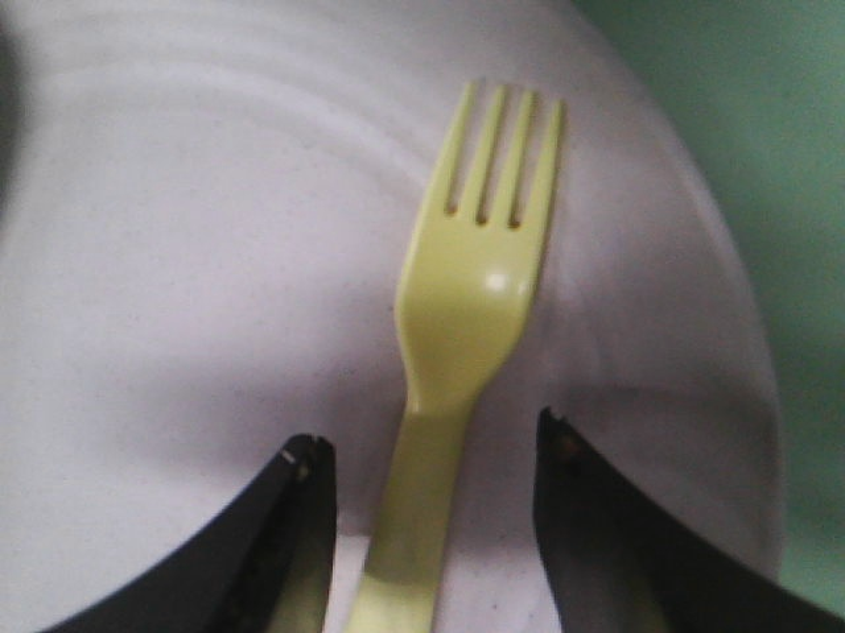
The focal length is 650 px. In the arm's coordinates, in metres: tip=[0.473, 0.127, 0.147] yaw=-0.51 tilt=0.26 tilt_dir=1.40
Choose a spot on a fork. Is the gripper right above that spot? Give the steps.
Fork: pixel (470, 273)
Spot straight below the gripper: (440, 451)
Error right in the image ≈ 0.007 m
Error up in the image ≈ 0.036 m
Image right, in the arm's axes = (cos(yaw), sin(yaw)) = (cos(-0.51), sin(-0.51)) = (0.873, -0.488)
Image up, in the arm's axes = (-sin(yaw), cos(yaw)) = (0.488, 0.873)
Move = error right · image right + error up · image up = 0.007 · (0.873, -0.488) + 0.036 · (0.488, 0.873) = (0.024, 0.028) m
New position = tip + move = (0.473, 0.127) + (0.024, 0.028) = (0.497, 0.155) m
Distance to move = √(0.024² + 0.028²) = 0.037 m
Lined up (within 0.02 m)? 0.037 ≥ 0.02, so no
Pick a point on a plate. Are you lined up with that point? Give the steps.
Plate: pixel (225, 158)
Spot straight below the gripper: (440, 451)
Error right in the image ≈ -0.043 m
Error up in the image ≈ 0.060 m
Image right, in the arm's axes = (cos(yaw), sin(yaw)) = (cos(-0.51), sin(-0.51)) = (0.873, -0.488)
Image up, in the arm's axes = (-sin(yaw), cos(yaw)) = (0.488, 0.873)
Move = error right · image right + error up · image up = -0.043 · (0.873, -0.488) + 0.060 · (0.488, 0.873) = (-0.008, 0.073) m
New position = tip + move = (0.473, 0.127) + (-0.008, 0.073) = (0.465, 0.200) m
Distance to move = √((-0.008)² + 0.073²) = 0.073 m
Lined up (within 0.02 m)? 0.073 ≥ 0.02, so no
